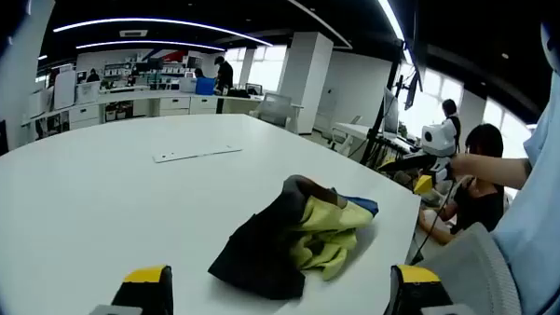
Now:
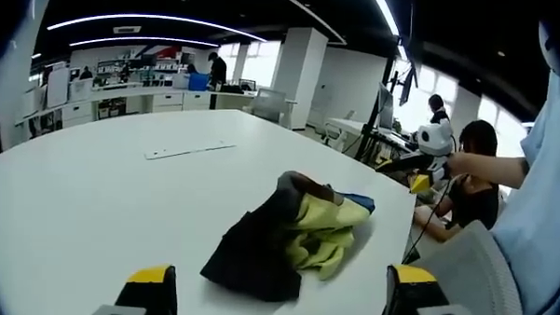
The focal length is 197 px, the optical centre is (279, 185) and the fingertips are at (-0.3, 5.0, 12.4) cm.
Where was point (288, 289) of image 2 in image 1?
[292, 288]
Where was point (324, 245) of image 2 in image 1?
[328, 246]
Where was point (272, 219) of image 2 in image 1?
[277, 221]
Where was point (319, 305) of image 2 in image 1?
[321, 304]
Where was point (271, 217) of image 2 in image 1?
[276, 219]
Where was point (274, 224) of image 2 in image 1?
[279, 225]
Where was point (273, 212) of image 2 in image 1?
[278, 214]
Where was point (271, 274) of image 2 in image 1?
[276, 273]
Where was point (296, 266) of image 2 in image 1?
[300, 266]
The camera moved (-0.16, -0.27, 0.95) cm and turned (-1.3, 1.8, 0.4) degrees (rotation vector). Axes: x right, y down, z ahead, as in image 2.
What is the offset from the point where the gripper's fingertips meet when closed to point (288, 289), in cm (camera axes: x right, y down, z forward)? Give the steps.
Same point in image 1: (292, 288)
Lens distortion: small
With the camera's turn undone = (292, 288) rotated by (1.3, -1.8, -0.4) degrees = (286, 282)
Shift in y = 282 - 289 = -7 px, too small to triangulate
Estimated depth ≈ 21.6 cm
Right of the camera ≈ 1.1 cm
Down from the camera ≈ 12.7 cm
From the fingertips = (right, down, depth) - fingertips = (1.1, 12.7, 21.6) - (-0.3, 5.0, 12.4) = (1.4, 7.7, 9.2) cm
Is that point where the fingertips would close? no
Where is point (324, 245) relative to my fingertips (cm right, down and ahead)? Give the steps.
Same point in image 1: (328, 246)
Lens distortion: small
With the camera's turn undone = (328, 246) rotated by (1.3, -1.8, -0.4) degrees = (322, 240)
Shift in y = 240 - 245 = -5 px, too small to triangulate
Estimated depth ≈ 27.1 cm
Right of the camera ≈ 6.5 cm
Down from the camera ≈ 8.7 cm
From the fingertips = (right, down, depth) - fingertips = (6.5, 8.7, 27.1) - (-0.3, 5.0, 12.4) = (6.8, 3.7, 14.7) cm
Is that point where the fingertips would close? no
